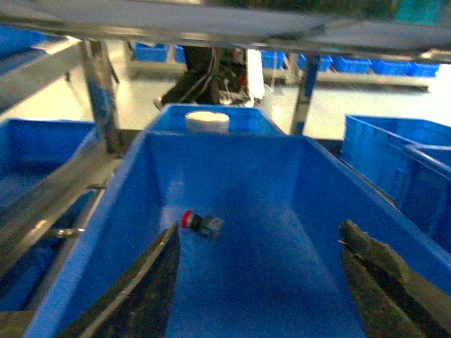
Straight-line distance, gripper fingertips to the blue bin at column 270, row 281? The straight-line distance between the gripper tips and the blue bin at column 270, row 281 is 391 millimeters.
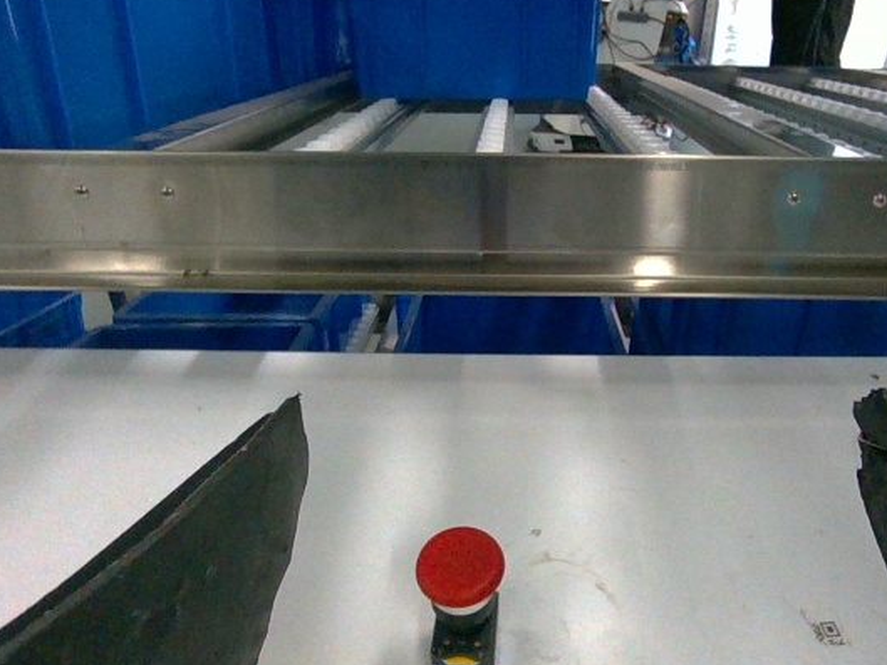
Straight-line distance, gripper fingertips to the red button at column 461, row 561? The straight-line distance between the gripper tips and the red button at column 461, row 561 is 213 millimeters.
